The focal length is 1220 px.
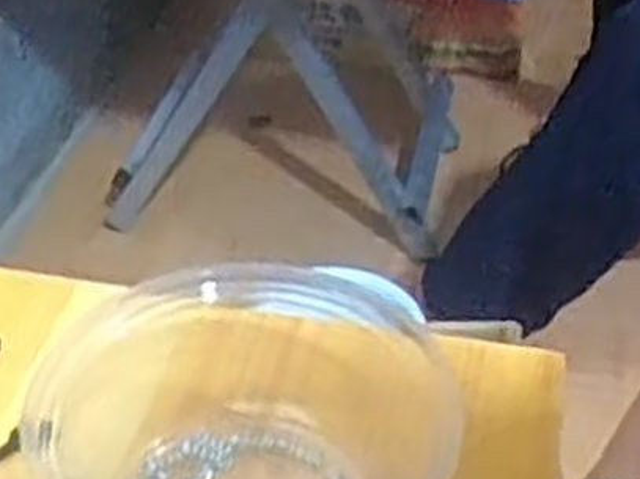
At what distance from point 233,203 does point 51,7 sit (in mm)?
321

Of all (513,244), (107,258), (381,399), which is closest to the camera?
(381,399)

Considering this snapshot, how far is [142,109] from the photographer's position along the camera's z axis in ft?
5.246

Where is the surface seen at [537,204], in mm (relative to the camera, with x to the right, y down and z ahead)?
(189, -31, 1067)

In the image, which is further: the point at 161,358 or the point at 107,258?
the point at 107,258

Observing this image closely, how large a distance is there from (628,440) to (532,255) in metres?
0.815

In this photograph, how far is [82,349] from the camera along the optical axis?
1.612 ft

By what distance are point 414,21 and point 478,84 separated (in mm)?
124

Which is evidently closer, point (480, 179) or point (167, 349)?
point (167, 349)

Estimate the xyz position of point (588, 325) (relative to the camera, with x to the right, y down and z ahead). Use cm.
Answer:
(26.6, 8.4, 122.3)

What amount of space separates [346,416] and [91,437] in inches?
3.75

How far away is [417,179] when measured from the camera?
155.1 centimetres

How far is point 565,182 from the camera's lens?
105.2 cm

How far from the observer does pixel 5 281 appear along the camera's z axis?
538 mm

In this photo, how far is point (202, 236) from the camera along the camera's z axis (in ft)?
4.712

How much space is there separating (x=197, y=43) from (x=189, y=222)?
226mm

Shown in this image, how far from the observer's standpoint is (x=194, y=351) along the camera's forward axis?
49.8 centimetres

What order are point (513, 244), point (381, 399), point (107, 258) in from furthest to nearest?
point (107, 258) > point (513, 244) > point (381, 399)

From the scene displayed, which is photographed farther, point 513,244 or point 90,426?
point 513,244

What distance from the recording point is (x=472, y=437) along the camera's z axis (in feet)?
1.542

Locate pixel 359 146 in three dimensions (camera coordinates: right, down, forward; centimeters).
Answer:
(4.3, -10.1, 132.0)

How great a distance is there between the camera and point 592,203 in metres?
1.062

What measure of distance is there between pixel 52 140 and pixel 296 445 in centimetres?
106.3
